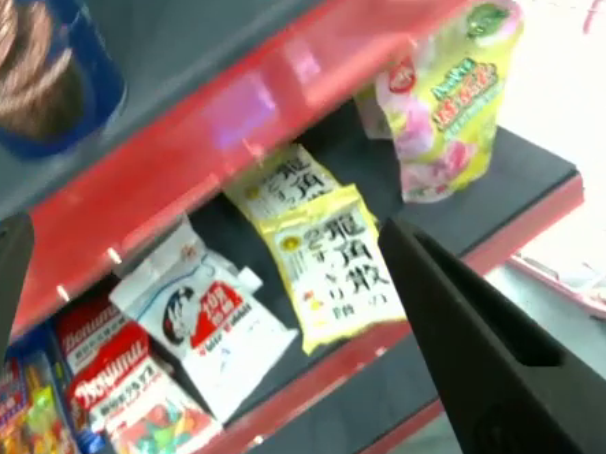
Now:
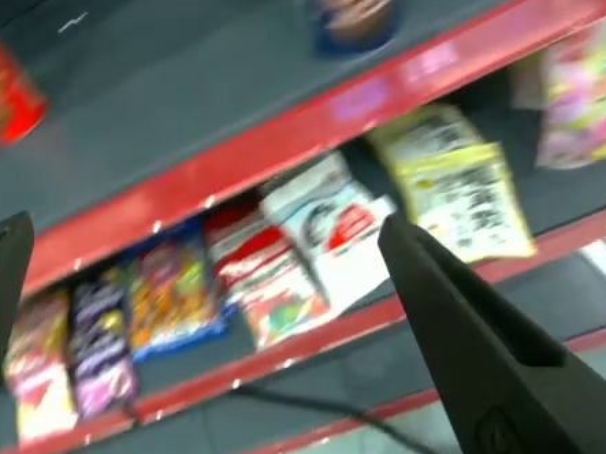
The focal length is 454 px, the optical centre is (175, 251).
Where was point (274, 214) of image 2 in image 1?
[129, 307]
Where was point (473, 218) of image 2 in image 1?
[350, 277]
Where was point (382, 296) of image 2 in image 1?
[268, 391]
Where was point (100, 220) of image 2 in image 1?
out of view
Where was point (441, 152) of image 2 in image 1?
[303, 201]
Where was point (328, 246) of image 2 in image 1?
[196, 341]
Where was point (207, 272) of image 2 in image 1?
[60, 397]
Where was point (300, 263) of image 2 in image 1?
[165, 369]
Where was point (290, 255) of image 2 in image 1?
[152, 360]
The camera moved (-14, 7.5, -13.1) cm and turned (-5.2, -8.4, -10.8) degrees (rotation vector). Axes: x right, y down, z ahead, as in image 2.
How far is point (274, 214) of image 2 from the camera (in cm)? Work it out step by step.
Same point in image 1: (129, 307)
Lens distortion: small
Without the rotation = (129, 307) rotated by (5.2, 8.4, 10.8) degrees = (190, 262)
Parallax in x = 190 - 274 = -84 px
Pixels from centre = 190 - 175 = 15 px
Depth = (focal length · move right - pixels from centre · move ahead) / parallax = (454 · (-14) - 15 · (-13.1)) / (-84) = (-6356 - (-196.5)) / (-84) = -6159.5 / (-84) = 73.3 cm
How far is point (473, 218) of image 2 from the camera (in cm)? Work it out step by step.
Same point in image 1: (350, 277)
Lens distortion: small
Without the rotation = (350, 277) rotated by (5.2, 8.4, 10.8) degrees = (425, 277)
Parallax in y = 277 - 218 = 59 px
Pixels from centre = 277 - 251 = 26 px
Depth = (focal length · move down - pixels from centre · move ahead) / parallax = (454 · 7.5 - 26 · (-13.1)) / 59 = (3405 - (-340.6)) / 59 = 3745.6 / 59 = 63.5 cm
